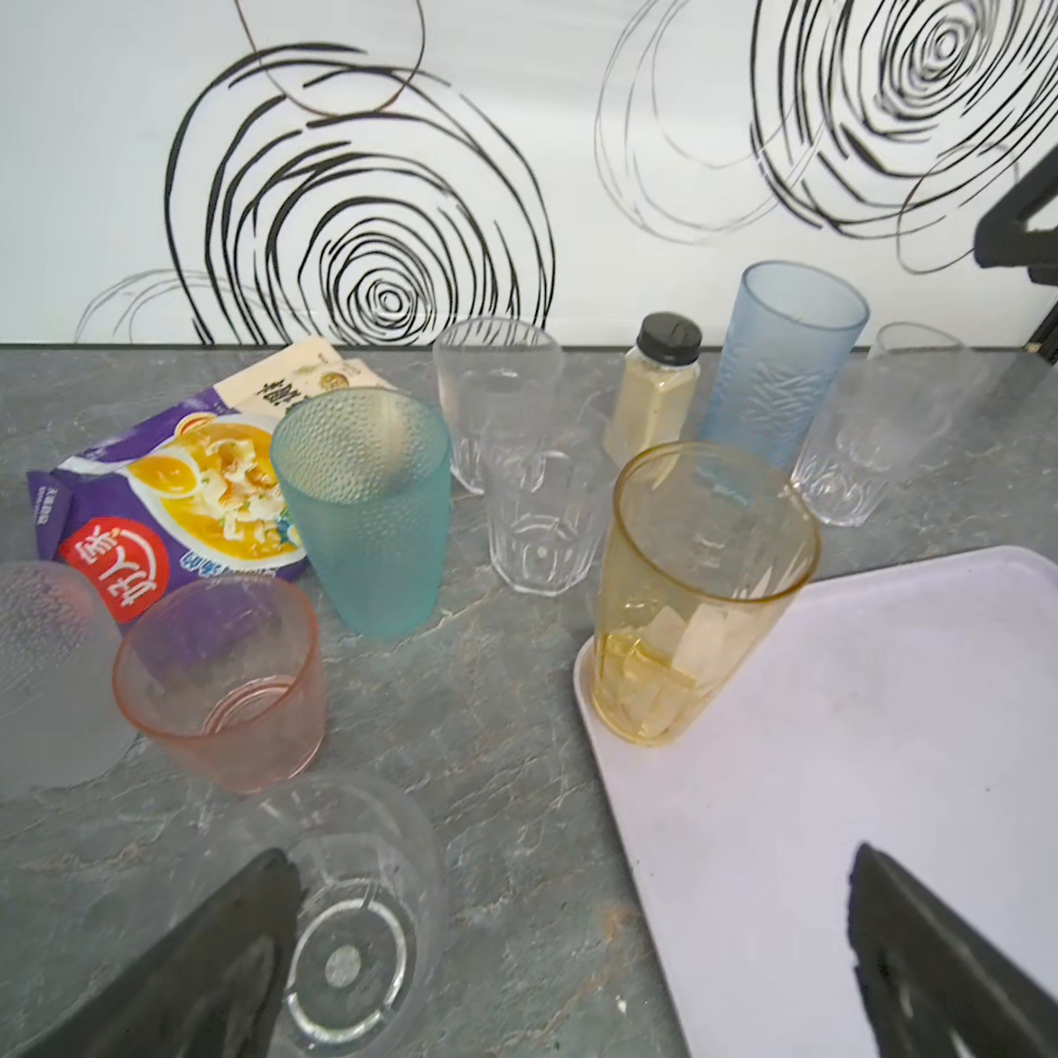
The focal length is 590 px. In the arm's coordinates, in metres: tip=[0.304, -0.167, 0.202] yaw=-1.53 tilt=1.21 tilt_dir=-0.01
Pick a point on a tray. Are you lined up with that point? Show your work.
Tray: pixel (947, 718)
Spot straight below the gripper: (497, 1026)
Offset right in the picture ≈ 0.257 m
Offset up in the picture ≈ 0.139 m
Picture right, in the arm's axes = (cos(yaw), sin(yaw)) = (cos(-1.53), sin(-1.53)) = (0.041, -0.999)
Picture up, in the arm's axes = (-sin(yaw), cos(yaw)) = (0.999, 0.041)
Move = offset right × picture right + offset up × picture up = 0.257 × (0.041, -0.999) + 0.139 × (0.999, 0.041) = (0.149, -0.251) m
Target = tip + move = (0.304, -0.167) + (0.149, -0.251) = (0.453, -0.418) m
Length of the move = √(0.149² + (-0.251)²) = 0.292 m
Lined up (within 0.02 m)? 0.292 ≥ 0.02, so no
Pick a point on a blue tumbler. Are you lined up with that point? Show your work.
Blue tumbler: pixel (783, 365)
Spot straight below the gripper: (497, 1026)
Offset right in the picture ≈ 0.149 m
Offset up in the picture ≈ 0.302 m
Picture right, in the arm's axes = (cos(yaw), sin(yaw)) = (cos(-1.53), sin(-1.53)) = (0.041, -0.999)
Picture up, in the arm's axes = (-sin(yaw), cos(yaw)) = (0.999, 0.041)
Move = offset right × picture right + offset up × picture up = 0.149 × (0.041, -0.999) + 0.302 × (0.999, 0.041) = (0.308, -0.136) m
Target = tip + move = (0.304, -0.167) + (0.308, -0.136) = (0.612, -0.303) m
Length of the move = √(0.308² + (-0.136)²) = 0.337 m
Lined up (within 0.02 m)? 0.337 ≥ 0.02, so no
